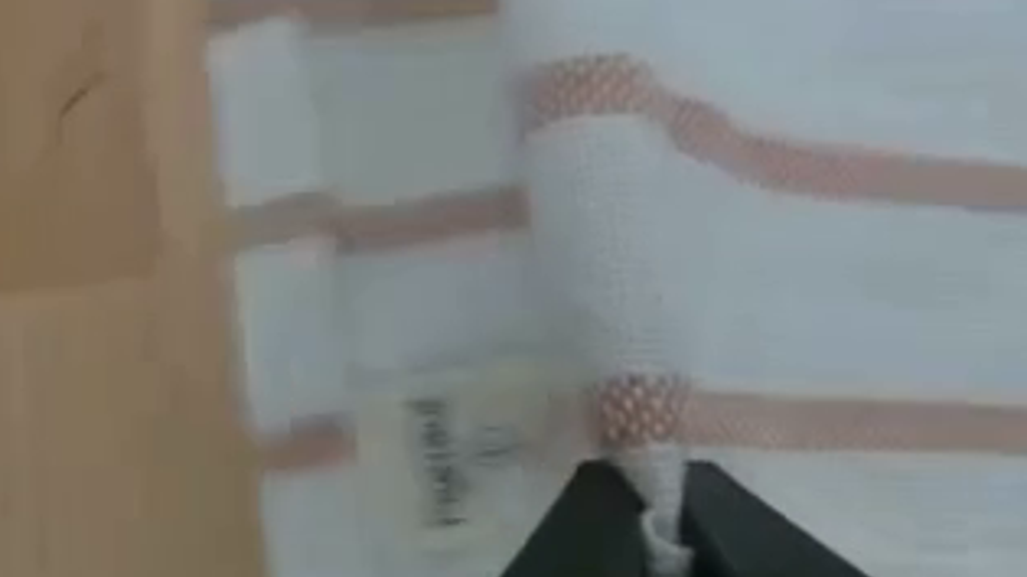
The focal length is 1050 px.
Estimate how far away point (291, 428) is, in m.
0.160
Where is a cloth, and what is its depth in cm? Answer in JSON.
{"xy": [937, 96], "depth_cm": 16.3}
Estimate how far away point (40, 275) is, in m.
0.162
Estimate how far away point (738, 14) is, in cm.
16.0
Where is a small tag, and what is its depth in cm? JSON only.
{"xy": [467, 435], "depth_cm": 16.0}
